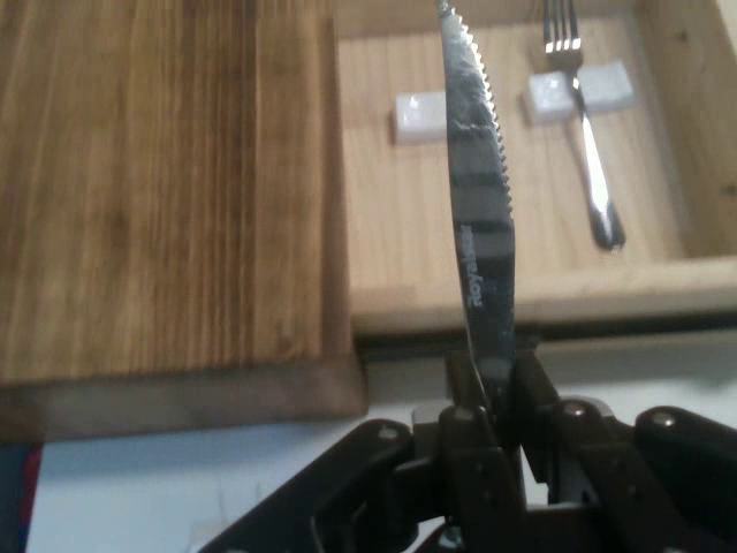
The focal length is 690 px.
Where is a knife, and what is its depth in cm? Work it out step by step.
Pixel: (479, 190)
Edge pixels: (453, 211), (509, 206)
Size in pixels = √((509 - 453)² + (211 - 206)²) = 56 px
Actual size ≈ 1.3 cm
Distance = focal length · actual size / size in pixels = 690 · 1.3 / 56 = 16.0 cm
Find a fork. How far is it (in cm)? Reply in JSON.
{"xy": [564, 52], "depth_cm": 52.3}
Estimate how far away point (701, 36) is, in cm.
48.0
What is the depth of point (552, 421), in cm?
13.5
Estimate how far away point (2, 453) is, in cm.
47.6
